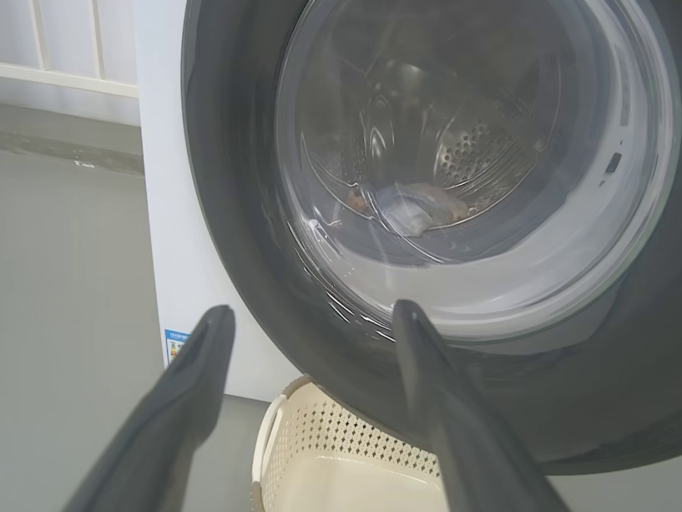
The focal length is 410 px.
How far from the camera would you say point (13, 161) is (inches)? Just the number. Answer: 45.3
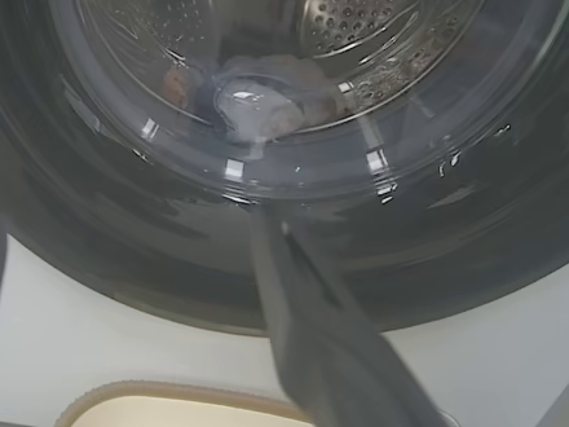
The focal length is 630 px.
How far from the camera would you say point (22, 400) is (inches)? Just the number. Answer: 22.9
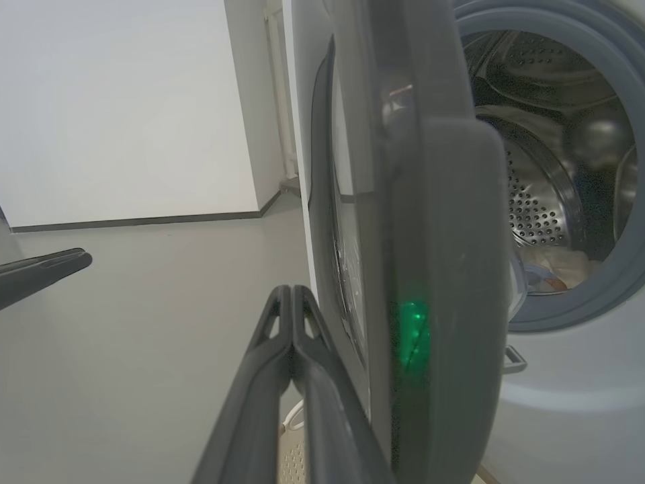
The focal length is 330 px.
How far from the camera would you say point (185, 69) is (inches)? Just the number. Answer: 67.8
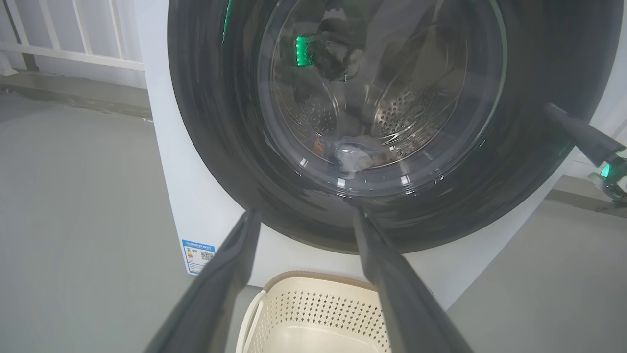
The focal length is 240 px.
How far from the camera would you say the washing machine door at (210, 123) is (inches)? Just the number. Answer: 13.2
